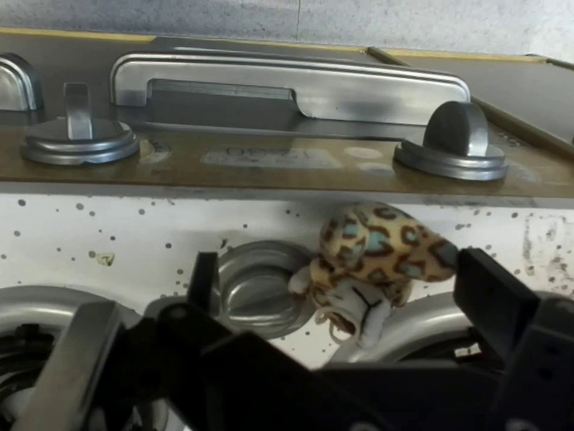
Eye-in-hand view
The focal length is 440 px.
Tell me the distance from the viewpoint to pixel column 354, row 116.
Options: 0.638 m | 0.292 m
0.292 m

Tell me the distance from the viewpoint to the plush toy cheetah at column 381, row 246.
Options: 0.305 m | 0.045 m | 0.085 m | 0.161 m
0.161 m

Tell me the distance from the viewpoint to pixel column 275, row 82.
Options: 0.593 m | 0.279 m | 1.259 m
0.279 m

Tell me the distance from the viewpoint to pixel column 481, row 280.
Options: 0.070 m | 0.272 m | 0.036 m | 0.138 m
0.138 m

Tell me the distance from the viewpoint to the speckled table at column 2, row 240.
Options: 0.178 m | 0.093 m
0.178 m

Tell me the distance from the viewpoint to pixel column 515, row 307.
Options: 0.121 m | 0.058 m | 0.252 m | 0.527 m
0.121 m

